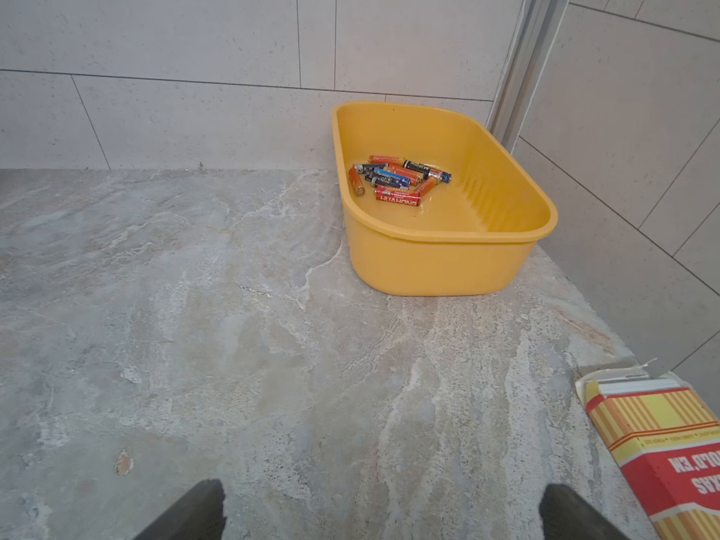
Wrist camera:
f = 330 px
* **distance from fingertips to the yellow box located at (452, 246) (cm):** 17.3
* **EE-frame delta to the red battery located at (387, 194) (cm):** right 0.4, then up 2.6, then forward 32.0
